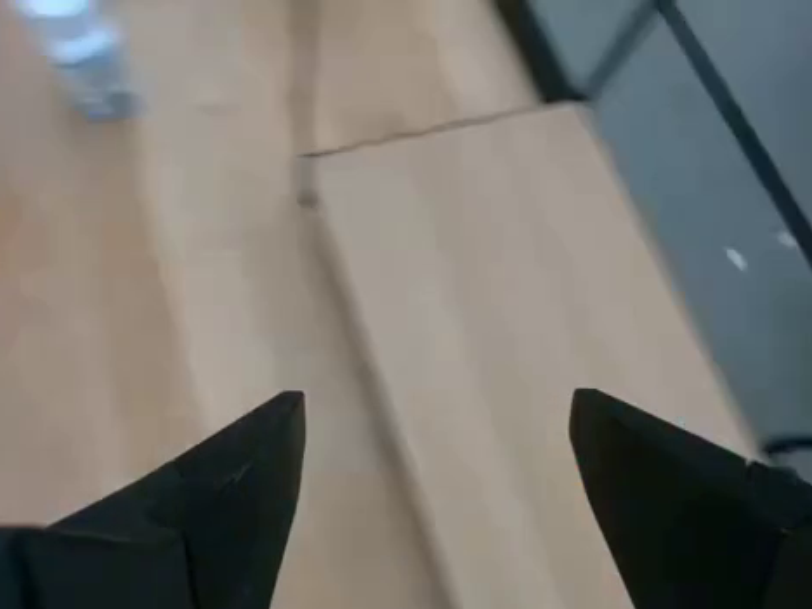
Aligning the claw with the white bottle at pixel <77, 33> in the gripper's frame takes 19.0 cm left and 9.5 cm up.
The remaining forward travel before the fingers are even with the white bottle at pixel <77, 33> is 26.6 cm.
